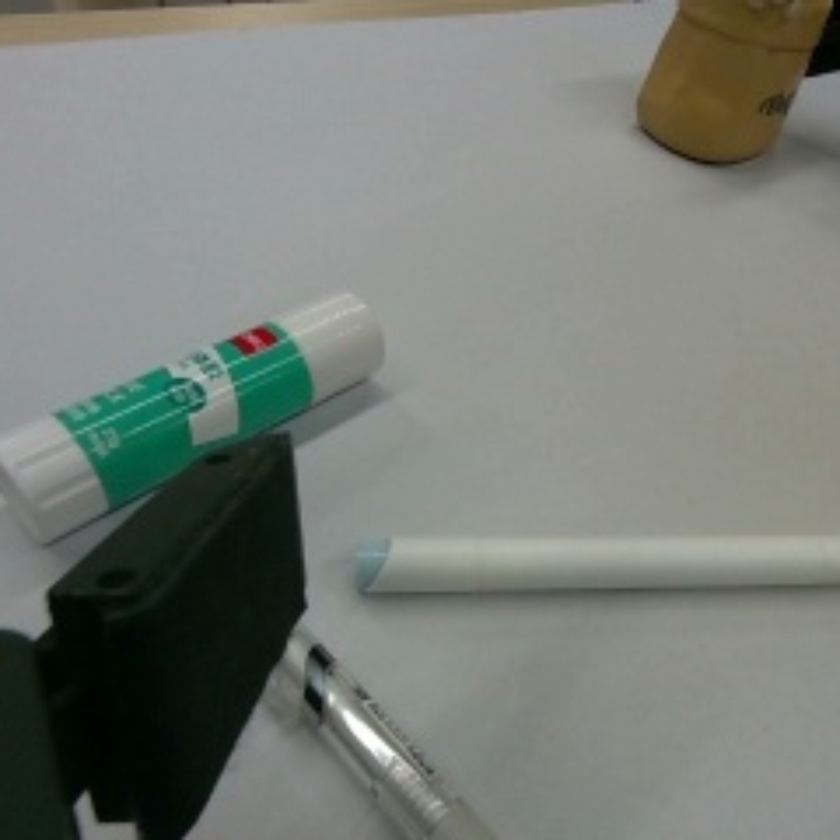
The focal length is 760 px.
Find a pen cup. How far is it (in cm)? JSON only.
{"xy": [715, 96], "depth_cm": 37.2}
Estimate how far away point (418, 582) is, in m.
0.17
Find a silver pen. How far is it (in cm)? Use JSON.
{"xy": [313, 691], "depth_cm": 14.8}
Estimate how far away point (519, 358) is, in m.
0.25
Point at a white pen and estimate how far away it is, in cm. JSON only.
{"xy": [407, 565], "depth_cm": 17.2}
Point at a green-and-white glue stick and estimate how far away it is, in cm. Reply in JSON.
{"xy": [82, 460], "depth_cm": 16.1}
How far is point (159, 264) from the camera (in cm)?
24.9
